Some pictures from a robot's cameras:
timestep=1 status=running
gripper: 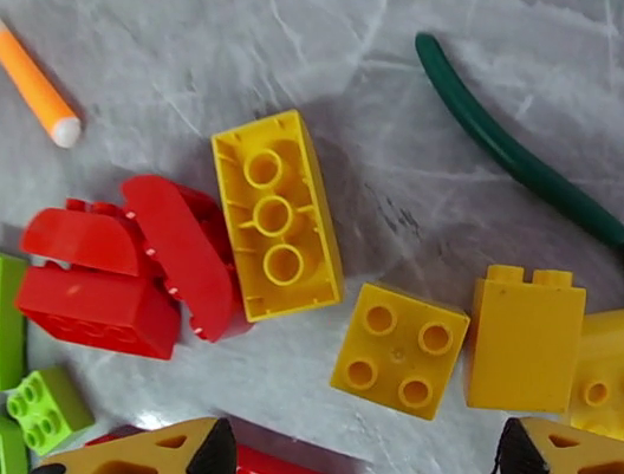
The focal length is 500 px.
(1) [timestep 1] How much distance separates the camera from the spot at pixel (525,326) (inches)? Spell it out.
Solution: Five inches
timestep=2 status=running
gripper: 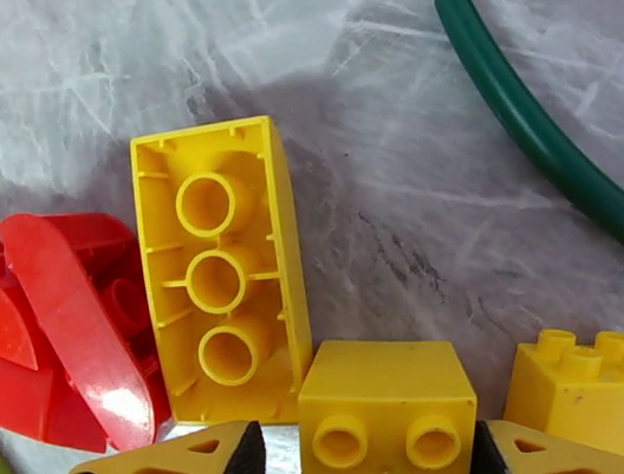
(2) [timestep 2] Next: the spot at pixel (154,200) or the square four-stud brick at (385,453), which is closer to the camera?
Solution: The square four-stud brick at (385,453)
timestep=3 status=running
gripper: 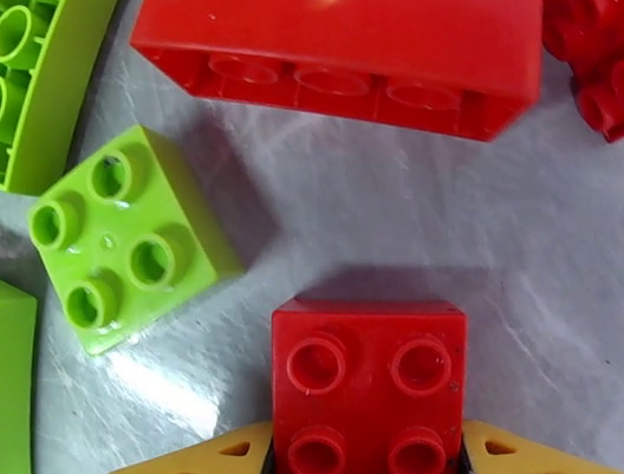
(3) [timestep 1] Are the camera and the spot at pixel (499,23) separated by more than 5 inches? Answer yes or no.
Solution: Yes
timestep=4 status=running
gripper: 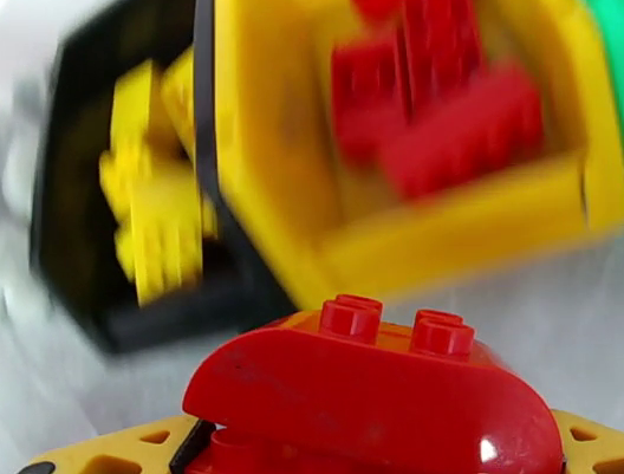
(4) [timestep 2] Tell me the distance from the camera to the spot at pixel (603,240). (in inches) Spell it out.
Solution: Four inches
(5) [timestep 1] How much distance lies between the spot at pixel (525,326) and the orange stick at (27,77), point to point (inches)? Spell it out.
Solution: Nine inches
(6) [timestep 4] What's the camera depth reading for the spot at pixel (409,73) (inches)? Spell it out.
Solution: Eight inches
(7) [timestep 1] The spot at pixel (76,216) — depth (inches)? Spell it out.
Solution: Seven inches
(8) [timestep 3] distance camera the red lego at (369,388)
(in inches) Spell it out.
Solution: Three inches
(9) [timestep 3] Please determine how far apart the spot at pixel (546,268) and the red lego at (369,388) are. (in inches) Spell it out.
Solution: Two inches
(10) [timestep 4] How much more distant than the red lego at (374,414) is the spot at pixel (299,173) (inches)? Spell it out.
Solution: Five inches
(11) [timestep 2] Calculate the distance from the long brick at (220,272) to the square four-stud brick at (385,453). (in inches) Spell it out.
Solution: Two inches
